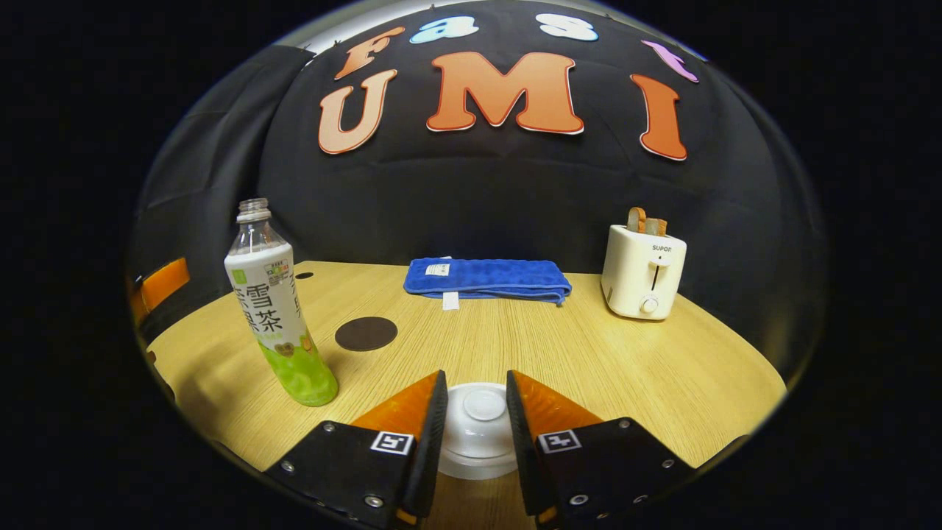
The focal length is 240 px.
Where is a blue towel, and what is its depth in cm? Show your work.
Pixel: (482, 278)
Edge pixels: (406, 274), (569, 284)
Size in pixels = sqrt((569 - 406)^2 + (284 - 274)^2) = 163 px
Physical size ≈ 39.6 cm
Distance from the camera = focal length * physical size / size in pixels = 240 * 39.6 / 163 = 58.3 cm
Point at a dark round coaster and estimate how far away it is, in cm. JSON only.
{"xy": [368, 332], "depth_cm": 33.6}
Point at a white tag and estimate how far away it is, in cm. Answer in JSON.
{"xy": [436, 269], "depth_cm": 59.4}
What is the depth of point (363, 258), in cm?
71.4
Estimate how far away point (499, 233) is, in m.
0.622
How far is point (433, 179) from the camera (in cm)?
57.7
